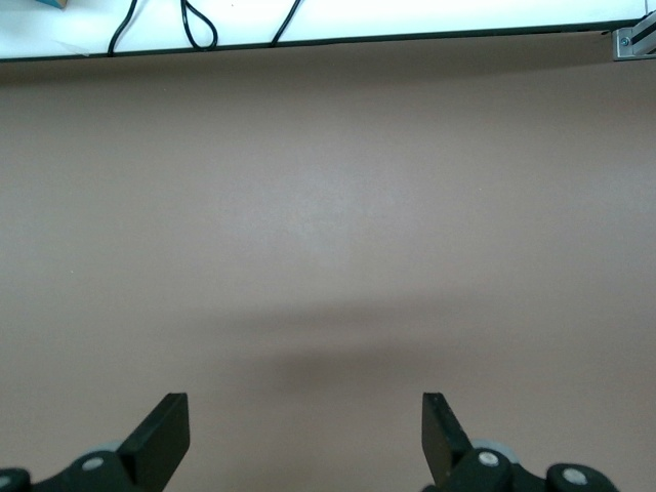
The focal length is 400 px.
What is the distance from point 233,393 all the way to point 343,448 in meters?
0.170

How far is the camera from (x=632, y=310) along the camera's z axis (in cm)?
54.5

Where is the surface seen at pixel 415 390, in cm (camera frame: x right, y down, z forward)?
(11.6, 19.1, 54.3)

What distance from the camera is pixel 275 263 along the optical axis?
0.538 meters

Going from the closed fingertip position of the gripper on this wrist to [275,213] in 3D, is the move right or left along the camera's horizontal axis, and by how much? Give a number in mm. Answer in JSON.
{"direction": "left", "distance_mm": 65}

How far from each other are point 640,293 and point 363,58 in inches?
19.66

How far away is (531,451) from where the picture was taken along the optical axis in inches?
21.48

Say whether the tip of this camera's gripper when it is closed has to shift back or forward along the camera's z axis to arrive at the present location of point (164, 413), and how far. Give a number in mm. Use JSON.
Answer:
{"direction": "back", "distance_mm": 31}

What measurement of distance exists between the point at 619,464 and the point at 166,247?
27.23 inches

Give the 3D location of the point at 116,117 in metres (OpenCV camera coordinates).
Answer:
(-0.290, -0.180, 0.533)

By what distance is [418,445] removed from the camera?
54.4 centimetres

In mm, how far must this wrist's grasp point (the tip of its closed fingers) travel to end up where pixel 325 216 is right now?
389

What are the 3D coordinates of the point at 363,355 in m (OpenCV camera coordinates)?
(0.044, 0.143, 0.541)

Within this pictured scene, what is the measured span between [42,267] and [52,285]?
29 mm

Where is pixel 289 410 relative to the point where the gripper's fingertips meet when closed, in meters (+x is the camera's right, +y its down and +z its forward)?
(-0.047, 0.156, 0.377)

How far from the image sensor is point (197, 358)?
0.539 metres

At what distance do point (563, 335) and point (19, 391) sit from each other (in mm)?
748

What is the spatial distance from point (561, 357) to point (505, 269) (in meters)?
0.145

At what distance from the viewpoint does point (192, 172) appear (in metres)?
0.535

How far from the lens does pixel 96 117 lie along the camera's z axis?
0.532m

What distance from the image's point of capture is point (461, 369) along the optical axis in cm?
54.3

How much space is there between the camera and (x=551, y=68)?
0.539 metres
